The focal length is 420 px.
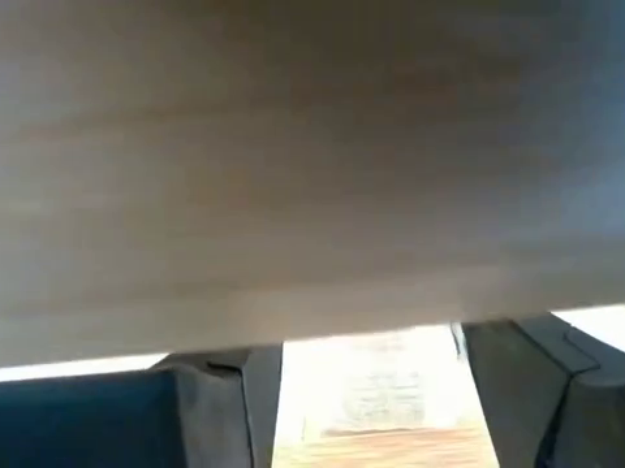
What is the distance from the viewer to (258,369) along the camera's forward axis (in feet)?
0.25

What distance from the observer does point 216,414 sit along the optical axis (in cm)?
5.7

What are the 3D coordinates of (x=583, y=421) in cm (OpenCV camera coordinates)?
(3.4, 2.3, 5.0)

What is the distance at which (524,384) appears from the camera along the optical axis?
6.4 centimetres

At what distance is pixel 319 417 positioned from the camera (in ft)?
0.51

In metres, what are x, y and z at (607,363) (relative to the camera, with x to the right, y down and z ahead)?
(0.044, 0.019, 0.060)

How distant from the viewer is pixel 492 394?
75 millimetres

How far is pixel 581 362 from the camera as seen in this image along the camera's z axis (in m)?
0.06

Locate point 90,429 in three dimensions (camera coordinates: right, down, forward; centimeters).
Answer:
(-2.0, 1.7, 3.8)

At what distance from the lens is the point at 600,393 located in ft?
0.16

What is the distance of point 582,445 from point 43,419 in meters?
0.06

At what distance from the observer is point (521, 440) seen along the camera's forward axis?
0.07 m

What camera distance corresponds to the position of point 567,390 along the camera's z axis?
55 mm
